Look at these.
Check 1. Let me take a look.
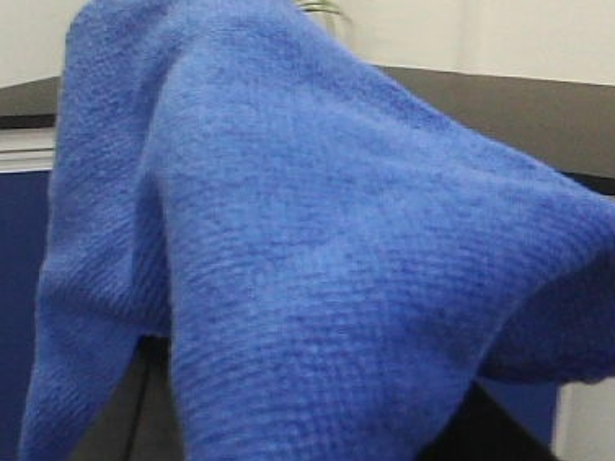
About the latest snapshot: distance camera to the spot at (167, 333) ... 11.4 cm
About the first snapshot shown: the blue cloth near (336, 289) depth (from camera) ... 8.2 cm
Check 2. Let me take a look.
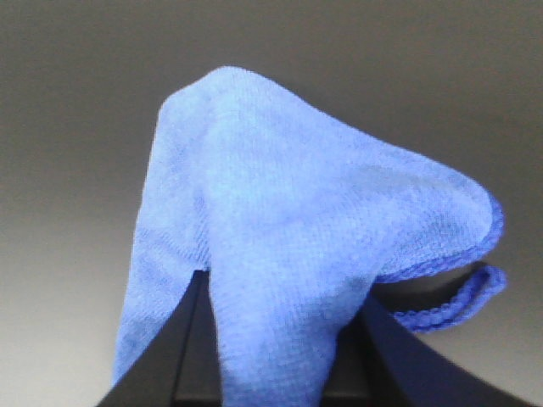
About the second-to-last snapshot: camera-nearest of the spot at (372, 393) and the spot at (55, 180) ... the spot at (372, 393)
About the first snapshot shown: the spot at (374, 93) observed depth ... 11.5 cm
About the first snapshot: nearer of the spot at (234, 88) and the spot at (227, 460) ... the spot at (227, 460)
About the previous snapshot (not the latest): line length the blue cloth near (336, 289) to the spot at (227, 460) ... 1.9 cm
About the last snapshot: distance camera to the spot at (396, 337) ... 8.3 cm
